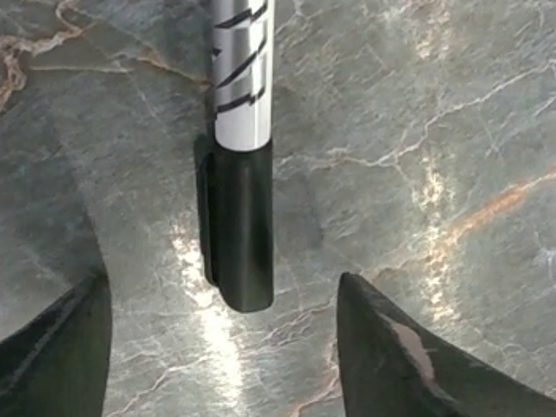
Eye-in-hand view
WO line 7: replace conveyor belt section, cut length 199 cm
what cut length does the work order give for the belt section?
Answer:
199 cm
Let me know the depth of the marker at (243, 61). (in metres) Just the number.
Answer:
0.113
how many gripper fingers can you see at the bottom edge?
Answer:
There are two gripper fingers in view.
I'd like to know the distance between the spot at (515, 246) and the spot at (162, 289). (in metres) Just the number.
Answer:
0.085
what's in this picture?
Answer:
A capped marker or pen with a black cap and a silver and white barrel lies on a grey veined stone-look surface, with two dark gripper fingers at the bottom.
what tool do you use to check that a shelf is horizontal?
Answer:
A spirit level
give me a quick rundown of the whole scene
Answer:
The view looks down on a grey marble-like surface with pale and rusty veins and some bright reflections. A pen-like item with a black cap comes in from the top edge, its barrel silver and white with dark slanted marks. Two dark gripper fingers reach in from the bottom corners, and nothing is held between them.
How far is the marker at (243, 61) from the spot at (54, 73) (metres)? Just the number.
Answer:
0.033
